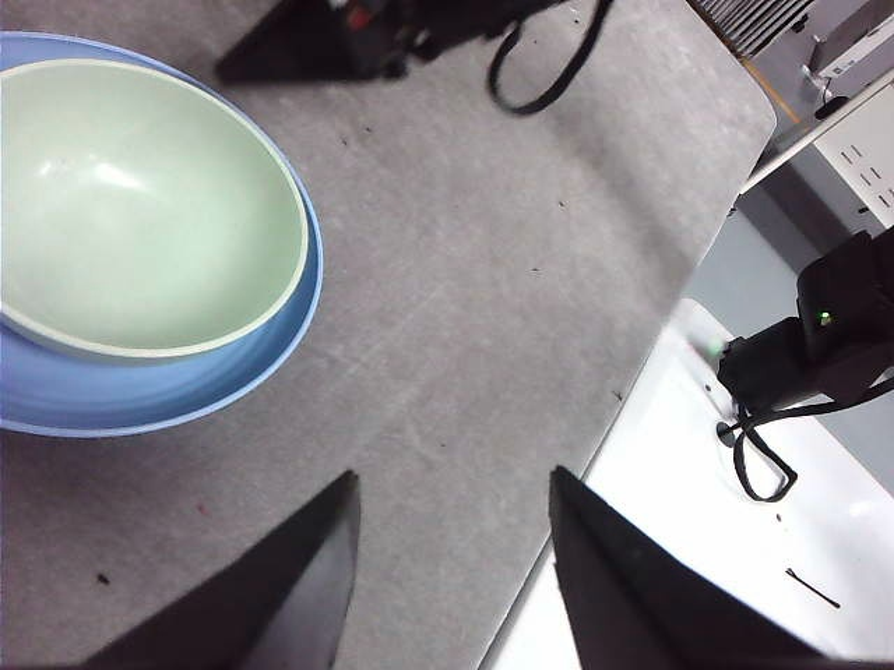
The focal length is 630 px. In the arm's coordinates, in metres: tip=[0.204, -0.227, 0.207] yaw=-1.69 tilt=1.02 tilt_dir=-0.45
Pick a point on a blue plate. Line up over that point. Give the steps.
Blue plate: pixel (53, 394)
Where the gripper would land: (250, 633)
Offset right in the picture ≈ -0.092 m
Offset up in the picture ≈ 0.069 m
Picture right, in the arm's axes = (cos(yaw), sin(yaw)) = (cos(-1.69), sin(-1.69)) = (-0.119, -0.993)
Picture up, in the arm's axes = (-sin(yaw), cos(yaw)) = (0.993, -0.119)
Move = offset right × picture right + offset up × picture up = -0.092 × (-0.119, -0.993) + 0.069 × (0.993, -0.119) = (0.079, 0.083) m
New position = tip + move = (0.204, -0.227) + (0.079, 0.083) = (0.283, -0.144) m
Length of the move = √(0.079² + 0.083²) = 0.115 m
Already lined up (within 0.02 m)? 0.115 ≥ 0.02, so no
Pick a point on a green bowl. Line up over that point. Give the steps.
Green bowl: pixel (154, 233)
Where the gripper would land: (250, 633)
Offset right in the picture ≈ -0.079 m
Offset up in the picture ≈ 0.165 m
Picture right, in the arm's axes = (cos(yaw), sin(yaw)) = (cos(-1.69), sin(-1.69)) = (-0.119, -0.993)
Picture up, in the arm's axes = (-sin(yaw), cos(yaw)) = (0.993, -0.119)
Move = offset right × picture right + offset up × picture up = -0.079 × (-0.119, -0.993) + 0.165 × (0.993, -0.119) = (0.173, 0.059) m
New position = tip + move = (0.204, -0.227) + (0.173, 0.059) = (0.377, -0.168) m
Length of the move = √(0.173² + 0.059²) = 0.183 m
Already lined up (within 0.02 m)? 0.183 ≥ 0.02, so no
